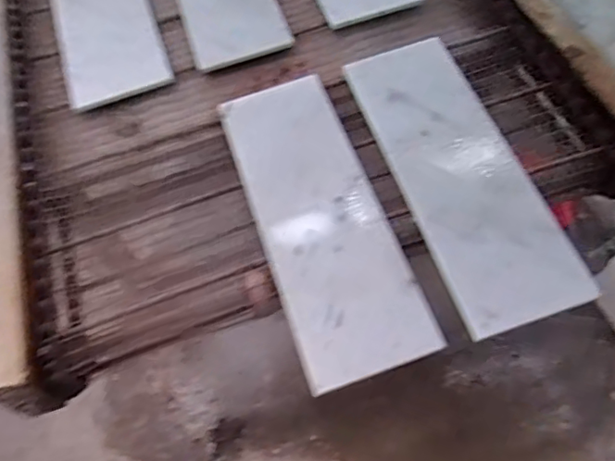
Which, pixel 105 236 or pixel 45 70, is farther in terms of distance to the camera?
pixel 45 70

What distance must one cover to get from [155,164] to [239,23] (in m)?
0.323

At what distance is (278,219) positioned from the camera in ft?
2.548

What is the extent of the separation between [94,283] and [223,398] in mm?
728

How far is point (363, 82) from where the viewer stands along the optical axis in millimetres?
904

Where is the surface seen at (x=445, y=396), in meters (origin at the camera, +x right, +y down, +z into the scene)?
(0.324, 0.391, 1.336)

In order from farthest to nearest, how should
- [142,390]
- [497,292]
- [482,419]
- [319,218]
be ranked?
[142,390] → [482,419] → [319,218] → [497,292]

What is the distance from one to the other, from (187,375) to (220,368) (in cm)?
8.7

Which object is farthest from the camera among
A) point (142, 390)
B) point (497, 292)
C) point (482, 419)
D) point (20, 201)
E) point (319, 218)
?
point (142, 390)

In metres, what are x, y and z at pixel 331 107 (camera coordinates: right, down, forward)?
(0.037, -0.191, 0.892)

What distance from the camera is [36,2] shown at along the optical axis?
1159mm

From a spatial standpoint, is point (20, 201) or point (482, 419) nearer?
point (20, 201)

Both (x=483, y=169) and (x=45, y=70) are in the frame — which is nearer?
(x=483, y=169)

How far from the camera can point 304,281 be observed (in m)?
0.699

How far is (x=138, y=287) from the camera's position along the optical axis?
841mm

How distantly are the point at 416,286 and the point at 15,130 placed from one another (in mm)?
687

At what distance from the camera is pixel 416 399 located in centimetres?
133.8

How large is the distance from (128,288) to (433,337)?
1.477 ft

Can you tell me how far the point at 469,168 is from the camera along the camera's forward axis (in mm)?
797

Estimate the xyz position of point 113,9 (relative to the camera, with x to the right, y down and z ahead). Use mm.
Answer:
(-361, -412, 1082)

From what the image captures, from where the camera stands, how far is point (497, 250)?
2.291 feet

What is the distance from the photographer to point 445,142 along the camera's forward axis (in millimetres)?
839

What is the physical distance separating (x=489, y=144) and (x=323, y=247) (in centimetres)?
29.8
